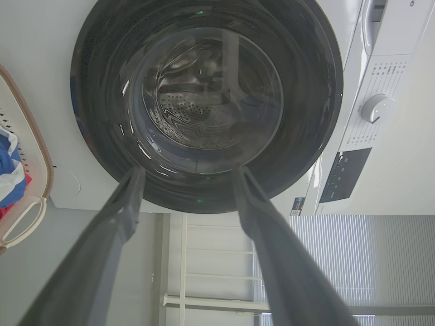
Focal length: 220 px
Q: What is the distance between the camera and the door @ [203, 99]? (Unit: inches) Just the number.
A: 18.8
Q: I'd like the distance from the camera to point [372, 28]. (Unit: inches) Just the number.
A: 14.5
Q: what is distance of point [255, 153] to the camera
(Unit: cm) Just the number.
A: 49.9
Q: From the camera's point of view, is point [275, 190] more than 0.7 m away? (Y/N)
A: N
